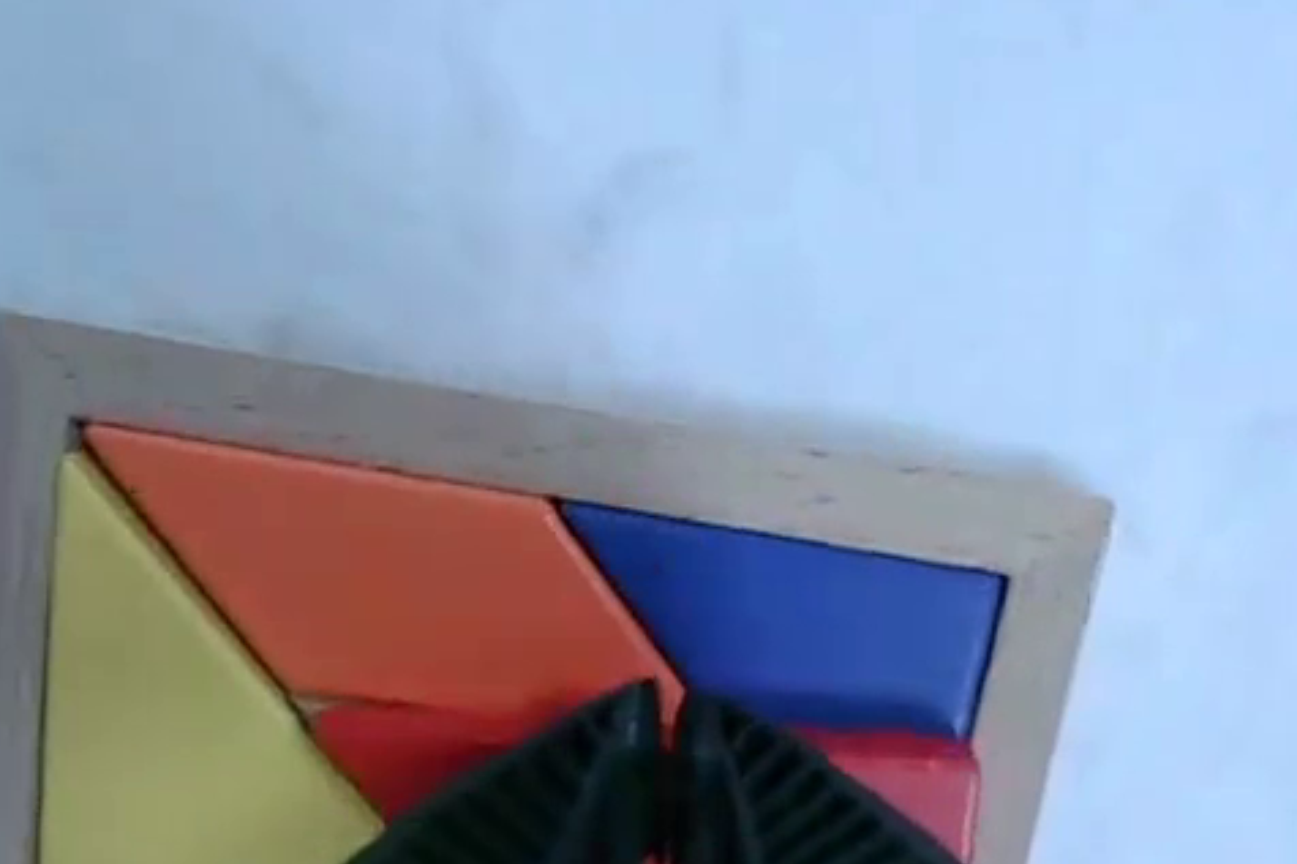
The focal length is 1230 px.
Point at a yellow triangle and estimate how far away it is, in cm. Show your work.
Position in the image: (197, 810)
Edges: (43, 753), (326, 764)
Apparent size = sqrt((326 - 43)^2 + (764 - 753)^2) = 283 px
Actual size: about 3.2 cm
Depth = focal length * actual size / apparent size = 1230 * 3.2 / 283 = 13.9 cm
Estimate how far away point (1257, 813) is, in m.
0.146
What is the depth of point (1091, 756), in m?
0.144
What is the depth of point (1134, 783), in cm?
14.5
